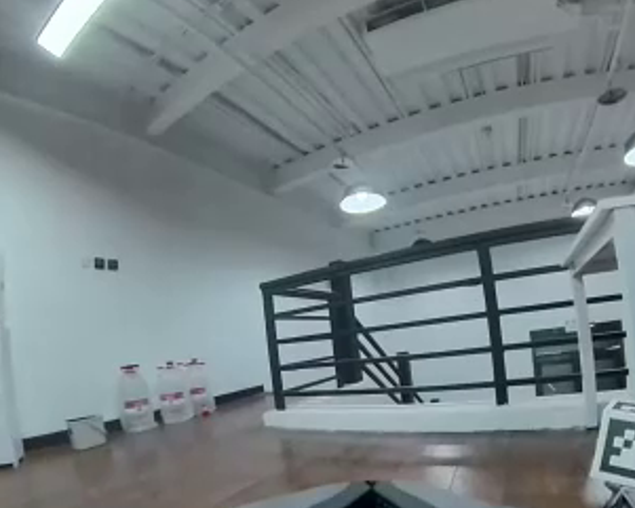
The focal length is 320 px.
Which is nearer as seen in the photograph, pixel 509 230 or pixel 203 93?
pixel 509 230

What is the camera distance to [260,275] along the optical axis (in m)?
4.011

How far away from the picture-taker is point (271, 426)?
1856 millimetres

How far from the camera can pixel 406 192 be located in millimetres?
5535

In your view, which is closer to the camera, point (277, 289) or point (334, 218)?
point (277, 289)

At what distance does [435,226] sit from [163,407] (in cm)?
598.9

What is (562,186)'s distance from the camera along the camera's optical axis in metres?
5.220

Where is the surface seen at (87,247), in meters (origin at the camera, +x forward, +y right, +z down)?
(2.380, -1.824, -0.124)

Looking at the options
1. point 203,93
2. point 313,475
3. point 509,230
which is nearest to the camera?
point 313,475

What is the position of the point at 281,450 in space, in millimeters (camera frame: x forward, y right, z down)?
(1360, -205, 933)

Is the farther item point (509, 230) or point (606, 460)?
point (509, 230)

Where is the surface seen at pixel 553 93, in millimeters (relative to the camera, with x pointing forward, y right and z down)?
(2732, 2324, -1820)

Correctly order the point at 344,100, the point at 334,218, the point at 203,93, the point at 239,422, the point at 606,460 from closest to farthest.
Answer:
the point at 606,460, the point at 239,422, the point at 203,93, the point at 344,100, the point at 334,218

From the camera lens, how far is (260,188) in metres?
4.302

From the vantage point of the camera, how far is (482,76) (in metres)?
2.952

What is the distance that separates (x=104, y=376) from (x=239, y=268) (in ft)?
6.118

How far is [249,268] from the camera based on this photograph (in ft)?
12.732

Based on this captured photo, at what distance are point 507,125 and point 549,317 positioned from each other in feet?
12.299

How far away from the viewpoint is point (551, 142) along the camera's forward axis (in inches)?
156.38

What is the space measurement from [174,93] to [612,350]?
310.17 inches

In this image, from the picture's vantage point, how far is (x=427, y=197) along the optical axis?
17.407 feet

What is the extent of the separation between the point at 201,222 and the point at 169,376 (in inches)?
64.73

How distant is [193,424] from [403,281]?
17.593 feet
